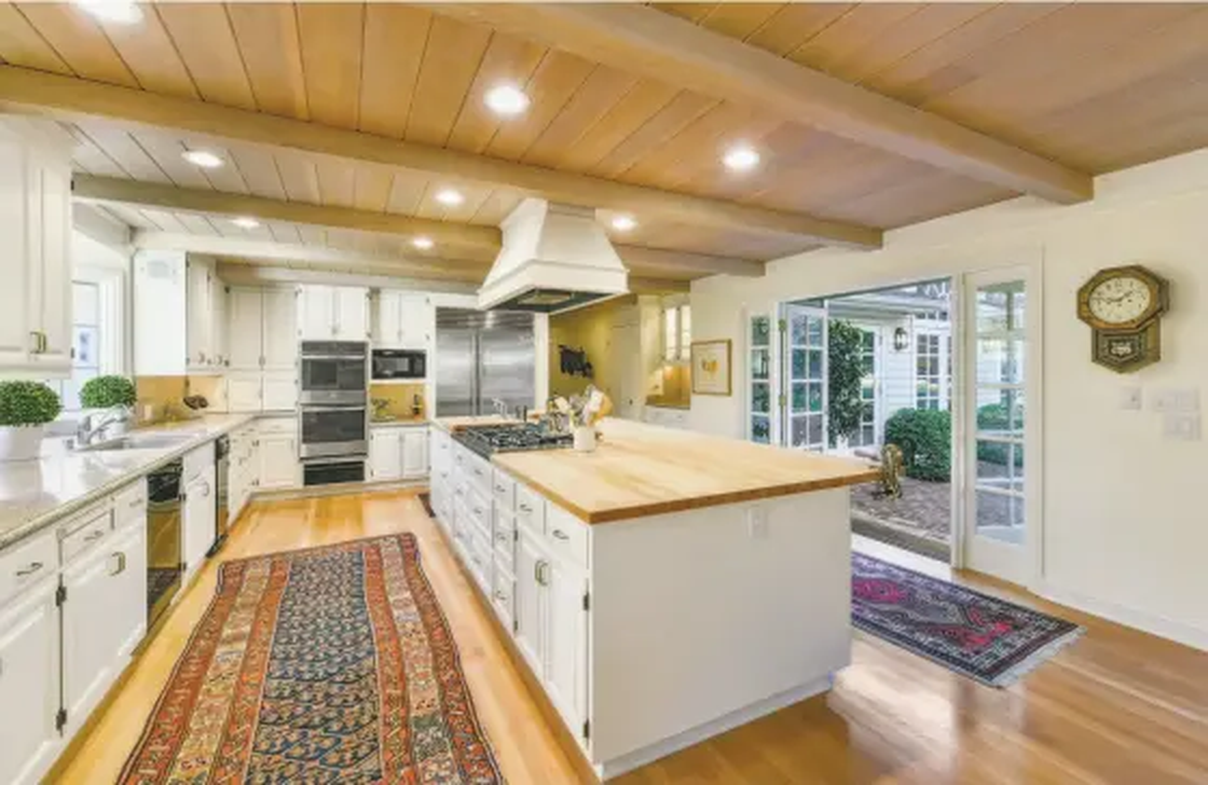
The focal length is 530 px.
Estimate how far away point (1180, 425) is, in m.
2.602
